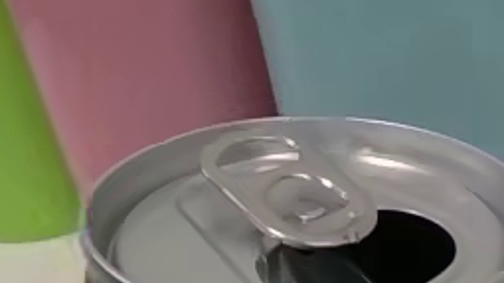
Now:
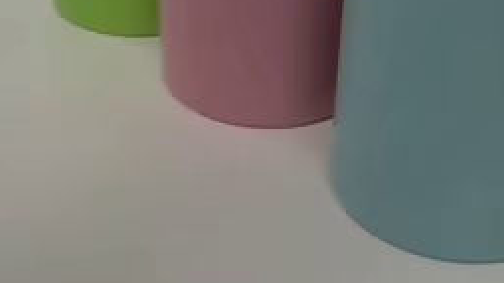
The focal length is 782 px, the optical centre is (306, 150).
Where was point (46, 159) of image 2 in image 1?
out of view
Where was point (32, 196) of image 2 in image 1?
out of view
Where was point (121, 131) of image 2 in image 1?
out of view
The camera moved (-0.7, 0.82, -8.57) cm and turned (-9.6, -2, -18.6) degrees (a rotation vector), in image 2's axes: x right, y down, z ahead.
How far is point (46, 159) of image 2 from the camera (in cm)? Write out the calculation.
Same point in image 1: out of view, so can't triangulate
Depth by eye ≈ 48.3 cm
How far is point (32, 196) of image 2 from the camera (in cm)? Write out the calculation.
Same point in image 1: out of view, so can't triangulate
Depth by eye ≈ 45.1 cm
